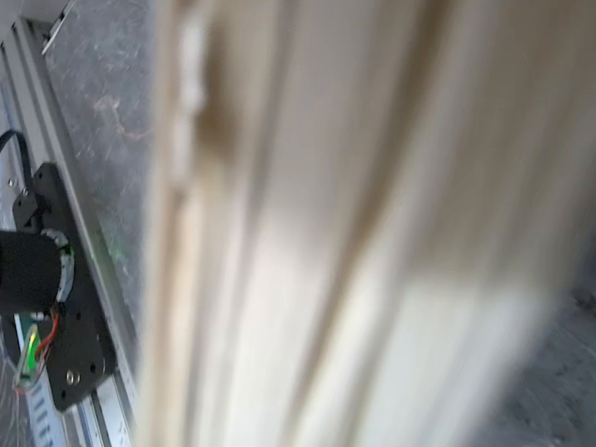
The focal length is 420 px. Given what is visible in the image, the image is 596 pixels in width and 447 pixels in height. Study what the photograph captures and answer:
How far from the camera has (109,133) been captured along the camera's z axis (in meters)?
0.332

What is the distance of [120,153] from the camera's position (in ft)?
1.061

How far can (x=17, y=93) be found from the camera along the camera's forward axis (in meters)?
0.412

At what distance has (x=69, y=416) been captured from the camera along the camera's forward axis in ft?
1.016

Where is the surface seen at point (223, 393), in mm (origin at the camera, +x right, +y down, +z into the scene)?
(-23, 47, 127)

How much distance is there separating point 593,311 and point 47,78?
46.4cm

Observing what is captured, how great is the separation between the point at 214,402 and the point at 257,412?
13 mm

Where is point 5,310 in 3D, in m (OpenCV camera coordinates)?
(-0.215, 0.061, 0.278)

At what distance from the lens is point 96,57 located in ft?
1.163

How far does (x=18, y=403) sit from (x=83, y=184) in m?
0.191

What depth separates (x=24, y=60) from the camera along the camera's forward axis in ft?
1.350

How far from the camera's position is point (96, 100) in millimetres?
346

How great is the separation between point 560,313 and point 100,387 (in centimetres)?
28.2

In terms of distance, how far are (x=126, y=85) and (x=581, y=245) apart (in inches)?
12.25

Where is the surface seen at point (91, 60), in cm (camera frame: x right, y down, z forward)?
(-19.6, -14.5, 35.6)

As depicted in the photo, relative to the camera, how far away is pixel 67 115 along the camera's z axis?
1.197 feet

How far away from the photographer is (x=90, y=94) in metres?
0.352

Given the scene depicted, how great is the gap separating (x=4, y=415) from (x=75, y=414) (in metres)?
0.108
